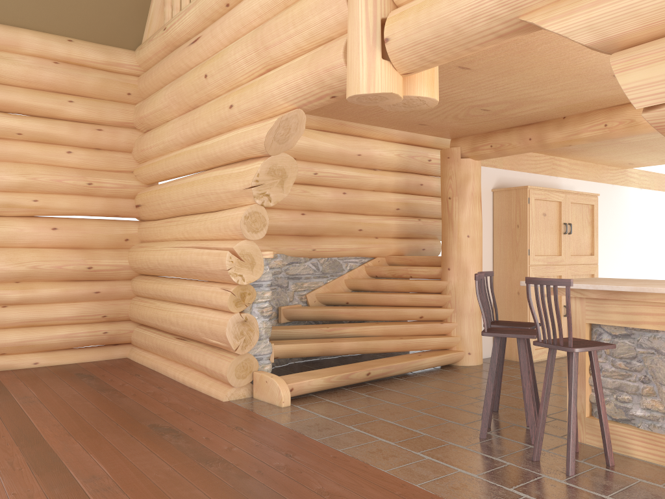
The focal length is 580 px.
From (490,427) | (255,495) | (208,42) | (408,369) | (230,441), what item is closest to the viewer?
(255,495)

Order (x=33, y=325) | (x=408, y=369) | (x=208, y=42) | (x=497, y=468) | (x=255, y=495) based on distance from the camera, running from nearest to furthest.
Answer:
(x=255, y=495) → (x=497, y=468) → (x=208, y=42) → (x=408, y=369) → (x=33, y=325)

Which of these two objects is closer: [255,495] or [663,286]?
[255,495]

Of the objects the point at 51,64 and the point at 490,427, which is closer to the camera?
the point at 490,427

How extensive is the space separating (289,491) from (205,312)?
2.99 m

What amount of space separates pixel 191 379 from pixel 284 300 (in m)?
1.72

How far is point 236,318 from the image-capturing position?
5775 millimetres

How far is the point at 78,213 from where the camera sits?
792 centimetres

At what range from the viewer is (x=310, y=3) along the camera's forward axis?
461cm

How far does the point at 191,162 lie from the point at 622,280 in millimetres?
4654

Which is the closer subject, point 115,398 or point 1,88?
point 115,398

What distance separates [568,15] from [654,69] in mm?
609

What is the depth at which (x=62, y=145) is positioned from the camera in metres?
7.73

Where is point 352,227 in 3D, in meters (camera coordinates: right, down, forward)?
(0.28, -0.31, 8.24)

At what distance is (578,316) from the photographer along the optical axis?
4558 millimetres

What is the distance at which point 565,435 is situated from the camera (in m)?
4.71

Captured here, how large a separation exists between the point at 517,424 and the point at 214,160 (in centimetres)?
401

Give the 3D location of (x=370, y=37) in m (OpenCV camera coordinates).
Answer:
(0.26, -1.46, 3.97)

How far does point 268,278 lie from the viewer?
20.0ft

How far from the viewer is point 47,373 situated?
23.3ft

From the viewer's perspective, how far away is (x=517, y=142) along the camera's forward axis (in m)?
6.98

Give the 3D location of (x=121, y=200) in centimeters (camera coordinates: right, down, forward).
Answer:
(-301, -70, 822)

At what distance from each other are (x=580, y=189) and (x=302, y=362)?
5.53 m
